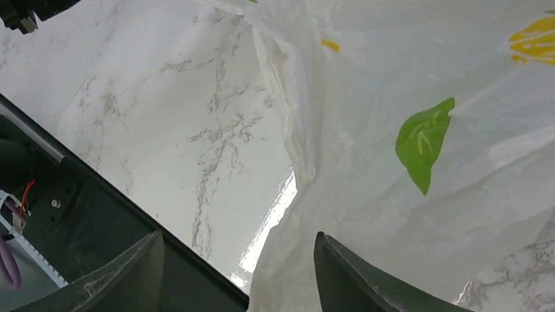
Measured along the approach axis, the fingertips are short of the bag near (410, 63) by 0.205 m.
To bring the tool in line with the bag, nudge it right.
